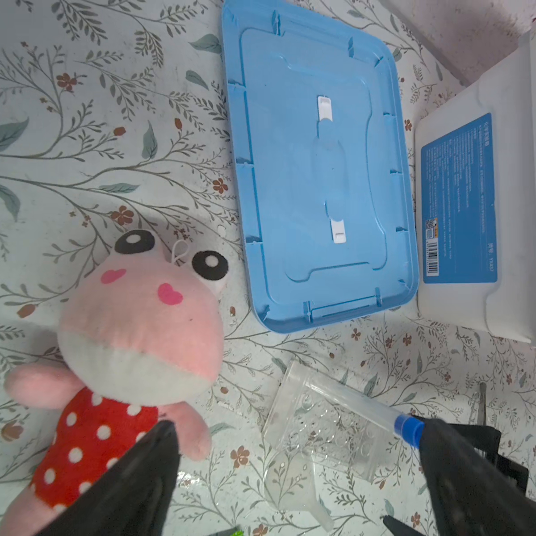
Would at least one of these be false in the camera view: 'the pink plush is left of the gripper', 'the gripper is right of the pink plush'?
No.

Suppose the pink plush and a cup placed at the exact middle of the image trade positions. Which way does the pink plush travel, left or right?
Right.

